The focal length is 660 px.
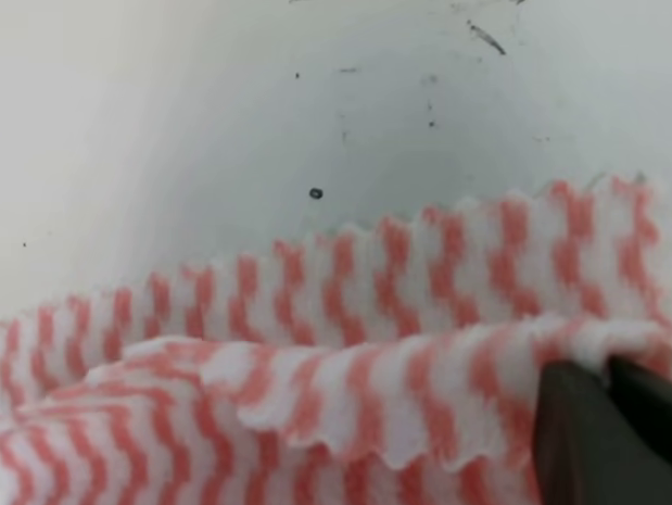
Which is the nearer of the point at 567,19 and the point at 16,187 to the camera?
the point at 567,19

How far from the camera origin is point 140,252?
191 mm

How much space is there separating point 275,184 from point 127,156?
51 mm

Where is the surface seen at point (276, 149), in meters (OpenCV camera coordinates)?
(-0.016, -0.028, 0.177)

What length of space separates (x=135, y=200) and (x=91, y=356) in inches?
1.84

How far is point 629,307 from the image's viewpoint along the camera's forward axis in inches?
5.23

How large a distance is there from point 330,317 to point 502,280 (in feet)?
0.134

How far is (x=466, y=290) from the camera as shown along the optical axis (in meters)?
0.146

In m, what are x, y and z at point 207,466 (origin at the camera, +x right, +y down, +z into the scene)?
(-0.030, 0.051, 0.155)

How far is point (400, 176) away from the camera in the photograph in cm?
16.3

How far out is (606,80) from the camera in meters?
0.149

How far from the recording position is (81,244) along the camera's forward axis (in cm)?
20.1

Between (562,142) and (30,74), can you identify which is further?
(30,74)

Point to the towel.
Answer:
(352, 384)

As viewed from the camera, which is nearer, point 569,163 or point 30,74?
point 569,163

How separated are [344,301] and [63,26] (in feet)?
0.443

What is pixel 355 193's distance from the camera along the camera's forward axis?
167mm

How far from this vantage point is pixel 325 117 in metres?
0.173
